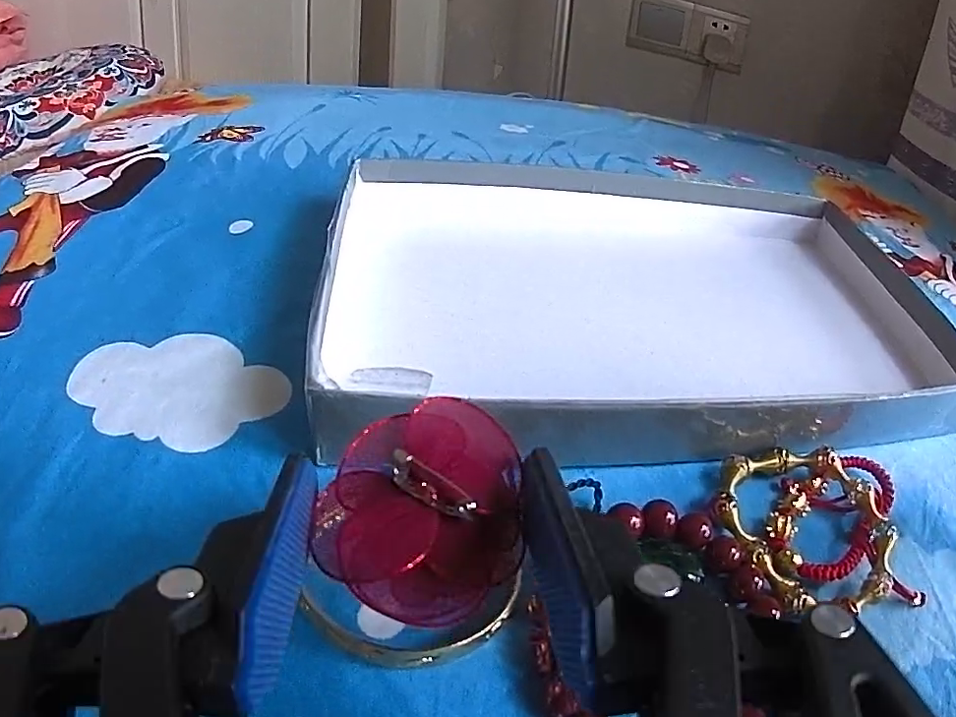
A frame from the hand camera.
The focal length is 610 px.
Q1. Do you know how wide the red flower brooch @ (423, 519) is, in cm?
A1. I'd say 4.2 cm.

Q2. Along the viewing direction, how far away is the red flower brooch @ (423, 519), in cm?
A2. 11.0 cm or so.

